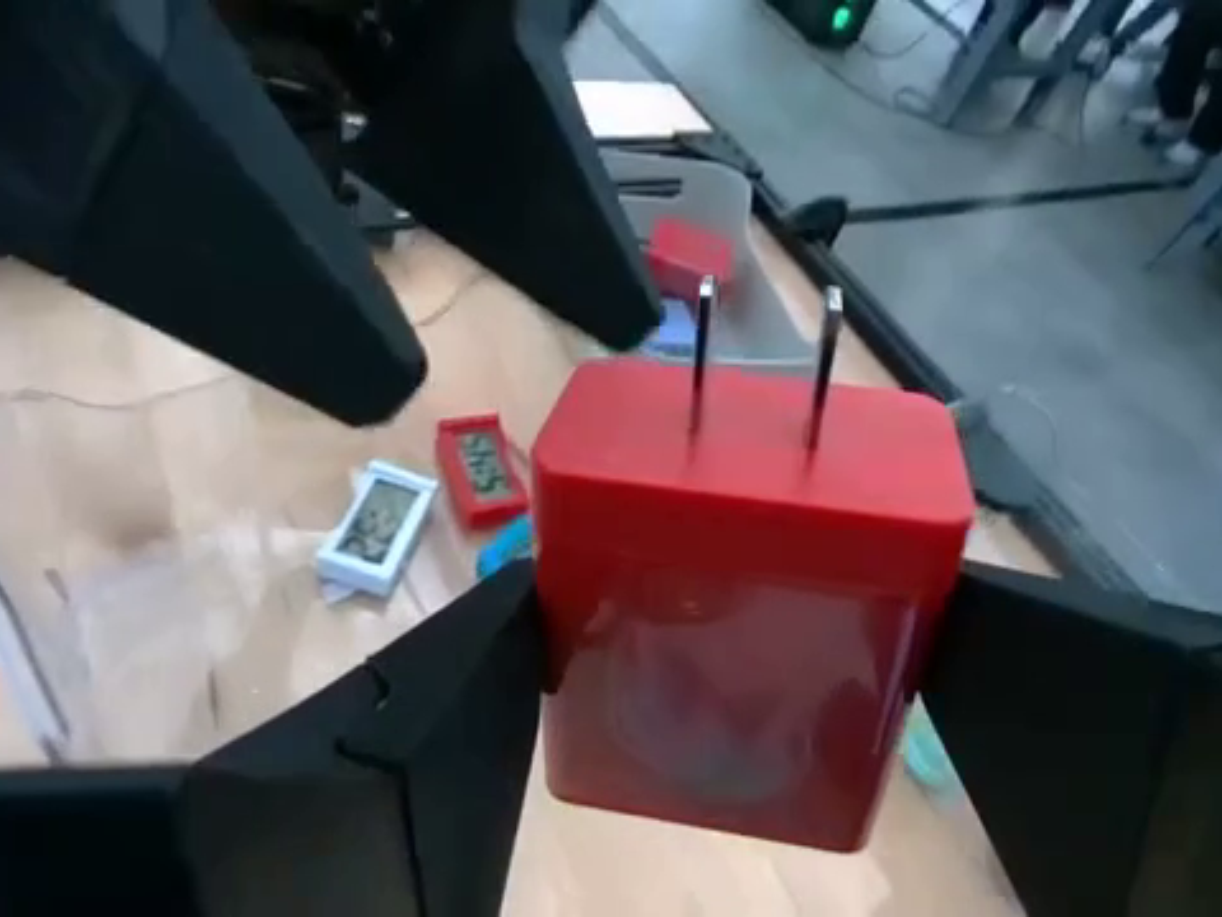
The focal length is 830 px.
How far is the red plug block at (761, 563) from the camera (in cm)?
8.8
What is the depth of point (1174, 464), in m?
2.217
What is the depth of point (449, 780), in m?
0.068
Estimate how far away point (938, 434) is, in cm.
9.4
